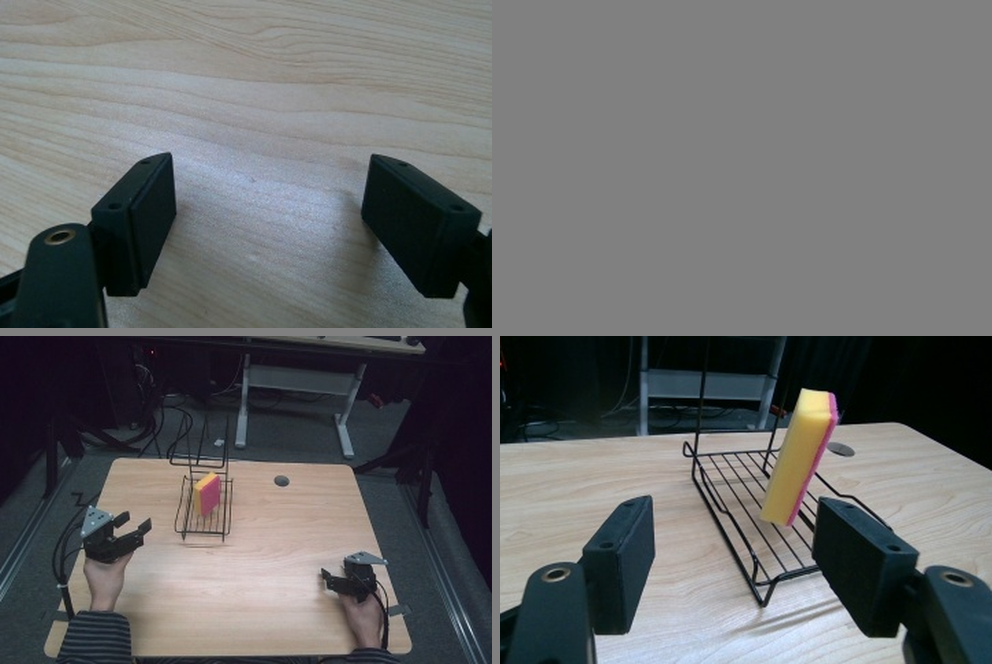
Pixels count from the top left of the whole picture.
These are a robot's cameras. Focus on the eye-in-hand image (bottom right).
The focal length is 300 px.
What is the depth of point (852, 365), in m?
1.522
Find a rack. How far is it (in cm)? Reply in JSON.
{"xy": [744, 495], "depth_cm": 37.2}
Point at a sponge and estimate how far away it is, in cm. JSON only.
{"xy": [799, 456], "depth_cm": 23.8}
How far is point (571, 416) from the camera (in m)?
1.556
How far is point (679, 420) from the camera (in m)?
1.981
